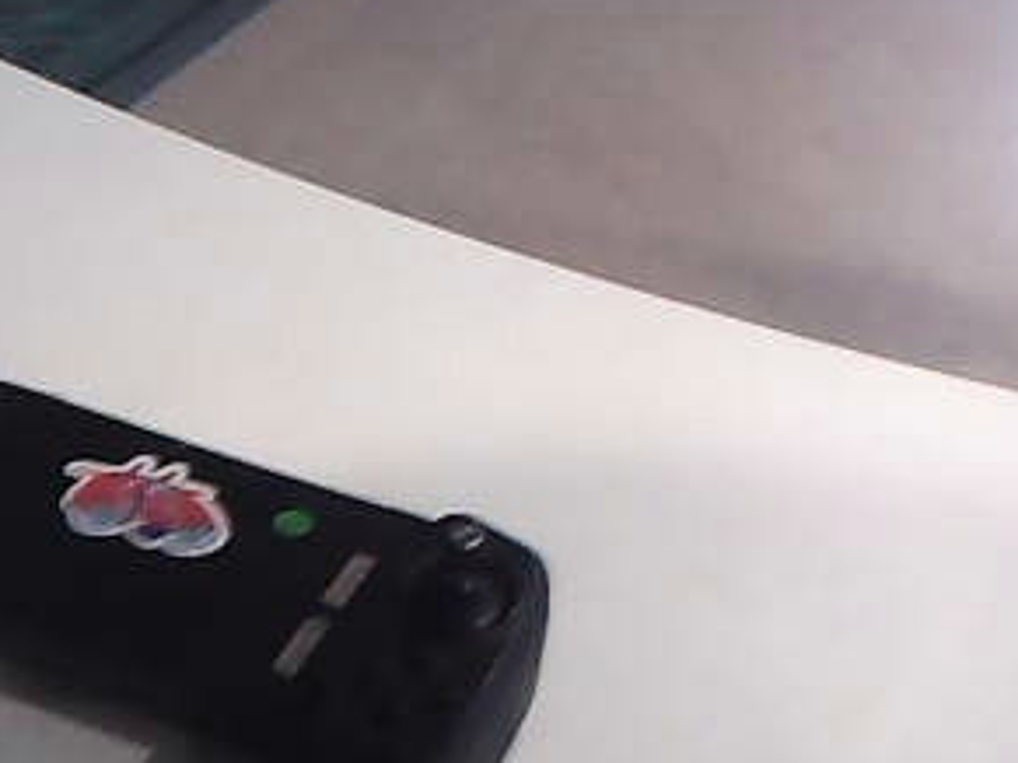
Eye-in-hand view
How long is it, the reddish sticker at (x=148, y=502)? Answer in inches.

~1.7 in

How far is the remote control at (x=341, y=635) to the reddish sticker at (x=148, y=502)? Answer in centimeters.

~7.6 cm

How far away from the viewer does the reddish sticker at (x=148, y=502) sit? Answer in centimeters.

~41.7 cm

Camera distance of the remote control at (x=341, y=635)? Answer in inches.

~14.8 in

